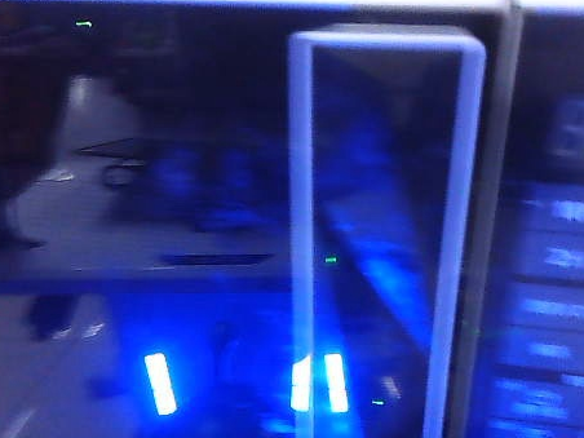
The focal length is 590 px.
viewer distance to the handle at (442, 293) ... 137 mm.
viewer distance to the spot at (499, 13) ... 141 mm.
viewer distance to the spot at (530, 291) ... 166 mm.
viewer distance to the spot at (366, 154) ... 127 mm.
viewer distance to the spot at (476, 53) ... 115 mm.
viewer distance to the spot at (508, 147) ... 152 mm.
